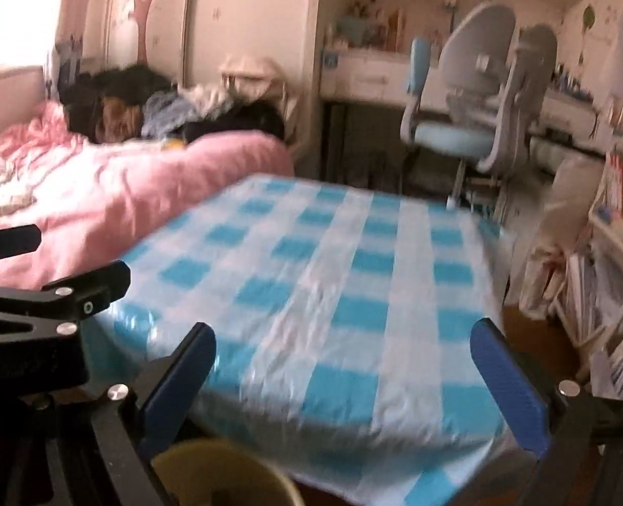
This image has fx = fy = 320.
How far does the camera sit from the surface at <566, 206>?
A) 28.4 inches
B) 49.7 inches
A
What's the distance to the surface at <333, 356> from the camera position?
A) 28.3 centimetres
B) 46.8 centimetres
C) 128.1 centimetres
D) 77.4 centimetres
A
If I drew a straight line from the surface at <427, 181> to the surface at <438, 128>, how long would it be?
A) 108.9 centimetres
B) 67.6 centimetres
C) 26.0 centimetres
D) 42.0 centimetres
B
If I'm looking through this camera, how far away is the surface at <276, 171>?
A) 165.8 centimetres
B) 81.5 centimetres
B
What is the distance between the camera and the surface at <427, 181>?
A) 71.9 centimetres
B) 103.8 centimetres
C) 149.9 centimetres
C
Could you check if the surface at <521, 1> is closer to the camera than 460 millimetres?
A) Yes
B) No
B
